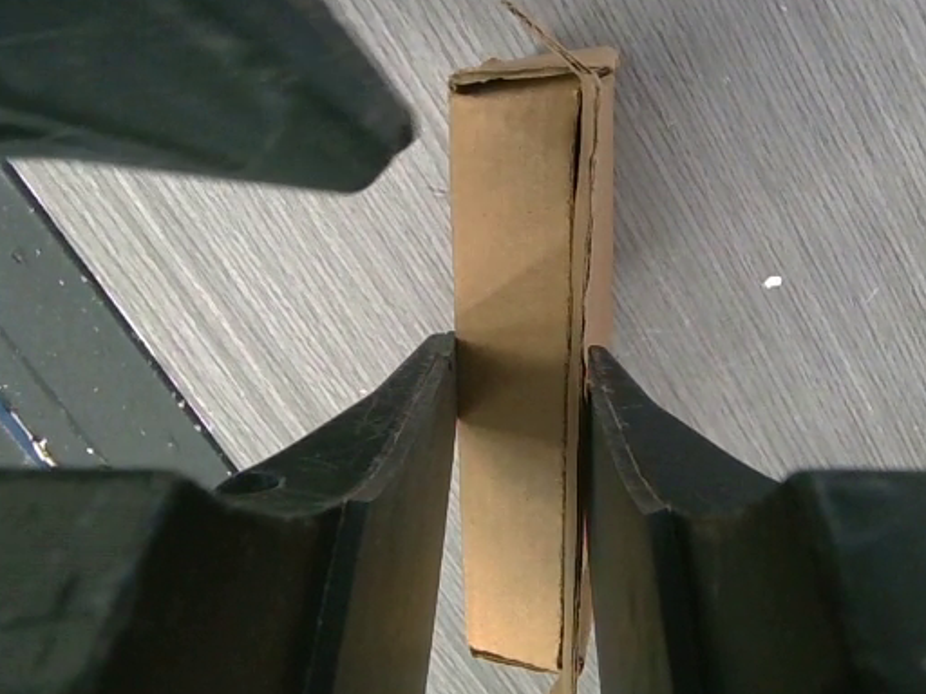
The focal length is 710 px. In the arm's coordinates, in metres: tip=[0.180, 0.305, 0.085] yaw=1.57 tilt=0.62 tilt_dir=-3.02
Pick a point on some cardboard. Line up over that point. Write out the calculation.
Cardboard: pixel (532, 147)
Spot straight below the gripper: (515, 353)
Gap right in the image ≈ 0.005 m
Gap up in the image ≈ 0.045 m
Image right, in the arm's axes = (cos(yaw), sin(yaw)) = (cos(1.57), sin(1.57)) = (0.001, 1.000)
Image up, in the arm's axes = (-sin(yaw), cos(yaw)) = (-1.000, 0.001)
Move = gap right × image right + gap up × image up = 0.005 × (0.001, 1.000) + 0.045 × (-1.000, 0.001) = (-0.045, 0.005) m
Target = tip + move = (0.180, 0.305) + (-0.045, 0.005) = (0.135, 0.310) m
Distance to move = √((-0.045)² + 0.005²) = 0.045 m
Lined up before moving (within 0.02 m)? 0.045 ≥ 0.02, so no
